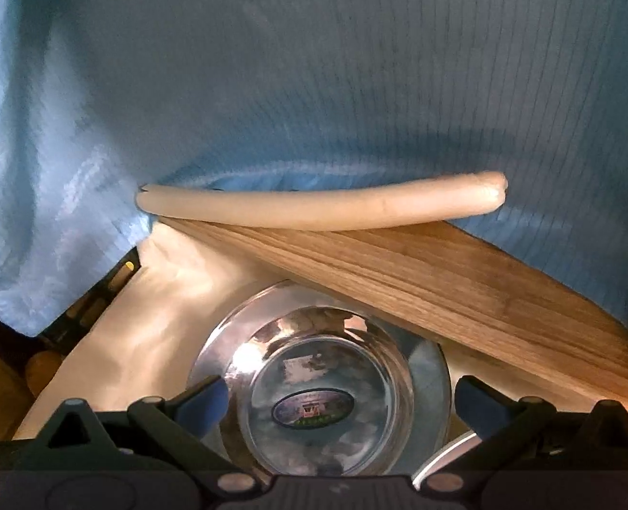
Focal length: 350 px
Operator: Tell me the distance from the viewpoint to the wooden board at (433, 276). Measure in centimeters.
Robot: 15.9
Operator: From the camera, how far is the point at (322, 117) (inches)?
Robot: 7.0
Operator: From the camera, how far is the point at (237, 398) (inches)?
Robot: 8.4
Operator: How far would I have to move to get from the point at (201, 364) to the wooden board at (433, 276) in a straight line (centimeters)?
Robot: 15.5
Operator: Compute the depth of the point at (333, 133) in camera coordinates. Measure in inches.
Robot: 7.3
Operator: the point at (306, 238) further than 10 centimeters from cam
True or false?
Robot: True
